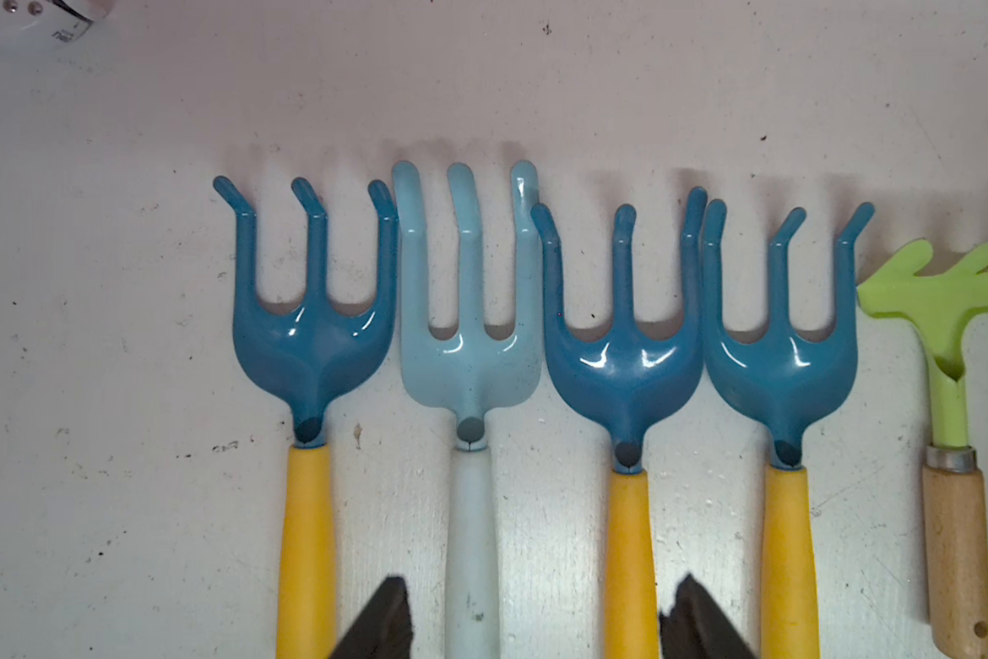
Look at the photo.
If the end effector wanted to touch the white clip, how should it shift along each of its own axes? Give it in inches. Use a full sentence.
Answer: From the current fingertip position, the white clip is reached by moving 8.2 inches left, 3.0 inches up and 7.4 inches forward.
